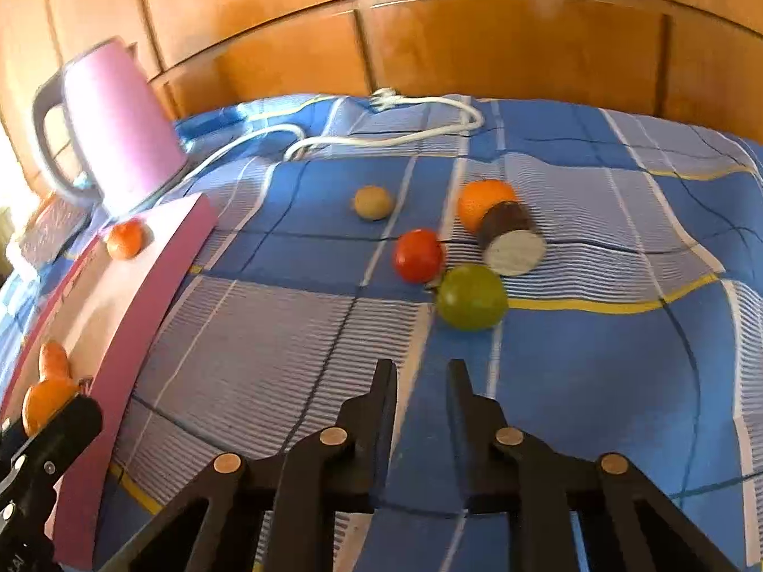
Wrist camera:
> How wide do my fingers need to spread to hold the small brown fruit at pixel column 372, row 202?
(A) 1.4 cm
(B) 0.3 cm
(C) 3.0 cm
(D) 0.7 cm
C
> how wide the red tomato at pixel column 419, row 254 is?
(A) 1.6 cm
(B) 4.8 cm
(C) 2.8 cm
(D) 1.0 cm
C
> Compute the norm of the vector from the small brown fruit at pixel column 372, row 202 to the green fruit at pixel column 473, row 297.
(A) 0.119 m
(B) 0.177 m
A
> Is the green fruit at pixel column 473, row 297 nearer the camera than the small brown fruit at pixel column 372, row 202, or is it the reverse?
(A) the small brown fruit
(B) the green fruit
B
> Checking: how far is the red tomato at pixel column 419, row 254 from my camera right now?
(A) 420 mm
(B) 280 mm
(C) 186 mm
C
